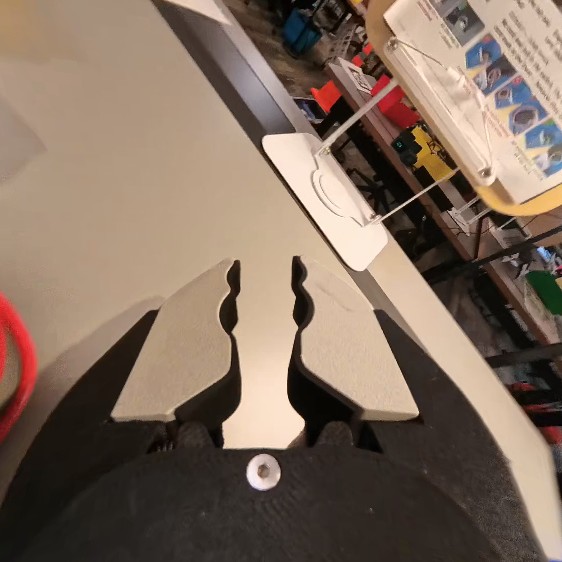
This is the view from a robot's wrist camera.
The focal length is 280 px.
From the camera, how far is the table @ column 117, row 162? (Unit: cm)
22.4
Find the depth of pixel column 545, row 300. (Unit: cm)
172.9
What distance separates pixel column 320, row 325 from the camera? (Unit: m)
0.088
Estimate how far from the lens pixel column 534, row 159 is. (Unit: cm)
32.6
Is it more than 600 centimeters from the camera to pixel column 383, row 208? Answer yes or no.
No.
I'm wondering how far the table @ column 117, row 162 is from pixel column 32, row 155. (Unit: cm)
5.5
